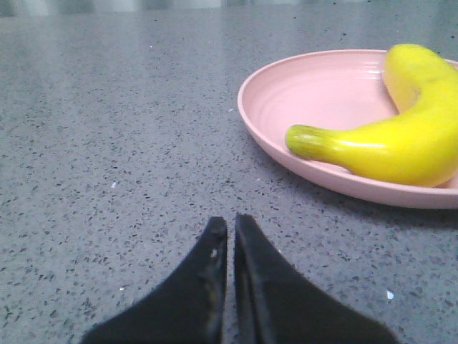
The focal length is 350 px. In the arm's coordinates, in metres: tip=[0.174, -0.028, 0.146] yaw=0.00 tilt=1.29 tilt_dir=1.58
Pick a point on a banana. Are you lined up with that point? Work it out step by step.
Banana: pixel (401, 137)
Where the gripper would land if lowered straight down: (224, 326)
Gap right in the image ≈ 0.086 m
Gap up in the image ≈ 0.075 m
Image right, in the arm's axes = (cos(yaw), sin(yaw)) = (cos(0.00), sin(0.00)) = (1.000, 0.000)
Image up, in the arm's axes = (-sin(yaw), cos(yaw)) = (0.000, 1.000)
Move = gap right * image right + gap up * image up = 0.086 * (1.000, 0.000) + 0.075 * (0.000, 1.000) = (0.086, 0.075) m
Target = tip + move = (0.174, -0.028) + (0.086, 0.075) = (0.260, 0.047) m
Length of the move = sqrt(0.086^2 + 0.075^2) = 0.114 m
Lined up (within 0.02 m)? 0.114 >= 0.02, so no
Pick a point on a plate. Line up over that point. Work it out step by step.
Plate: pixel (308, 97)
Where the gripper would land if lowered straight down: (224, 326)
Gap right in the image ≈ 0.068 m
Gap up in the image ≈ 0.195 m
Image right, in the arm's axes = (cos(yaw), sin(yaw)) = (cos(0.00), sin(0.00)) = (1.000, 0.000)
Image up, in the arm's axes = (-sin(yaw), cos(yaw)) = (0.000, 1.000)
Move = gap right * image right + gap up * image up = 0.068 * (1.000, 0.000) + 0.195 * (0.000, 1.000) = (0.068, 0.195) m
Target = tip + move = (0.174, -0.028) + (0.068, 0.195) = (0.242, 0.167) m
Length of the move = sqrt(0.068^2 + 0.195^2) = 0.207 m
Already lined up (within 0.02 m)? 0.207 >= 0.02, so no
